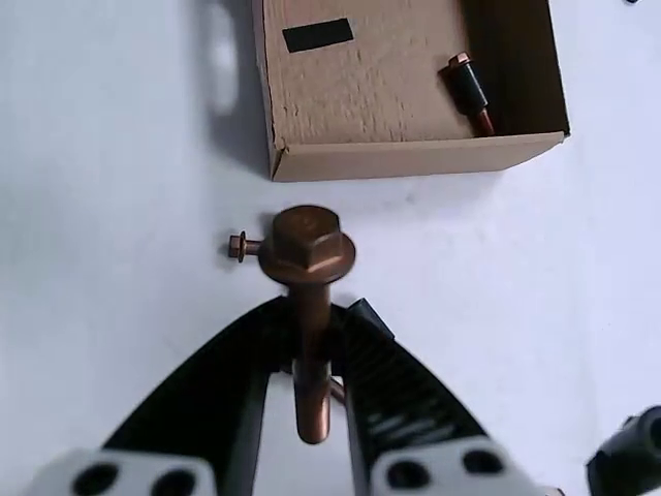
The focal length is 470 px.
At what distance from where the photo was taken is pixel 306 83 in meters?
0.334

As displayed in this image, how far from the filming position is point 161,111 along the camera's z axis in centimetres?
31.0

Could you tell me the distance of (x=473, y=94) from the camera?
1.145ft

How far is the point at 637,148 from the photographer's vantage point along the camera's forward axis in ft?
1.299

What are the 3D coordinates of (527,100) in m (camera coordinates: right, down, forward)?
(0.142, -0.106, 0.338)

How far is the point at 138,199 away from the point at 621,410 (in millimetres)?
374

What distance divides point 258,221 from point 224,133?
0.065 m

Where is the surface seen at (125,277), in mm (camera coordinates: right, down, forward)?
(-126, 18, 287)

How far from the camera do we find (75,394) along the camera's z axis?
0.270 m

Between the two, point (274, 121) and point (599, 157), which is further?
point (599, 157)

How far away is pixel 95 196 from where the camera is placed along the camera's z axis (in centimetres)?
29.1

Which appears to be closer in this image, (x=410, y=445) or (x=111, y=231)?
(x=410, y=445)

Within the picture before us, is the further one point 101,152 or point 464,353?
point 464,353

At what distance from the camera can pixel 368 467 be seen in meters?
0.077

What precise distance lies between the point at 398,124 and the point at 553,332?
19.2cm

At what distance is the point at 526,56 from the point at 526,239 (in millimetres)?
133

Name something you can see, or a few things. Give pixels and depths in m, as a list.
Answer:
- cardboard box [413, 157]: 0.288 m
- copper bolt [307, 249]: 0.106 m

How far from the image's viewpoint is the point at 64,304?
0.276m
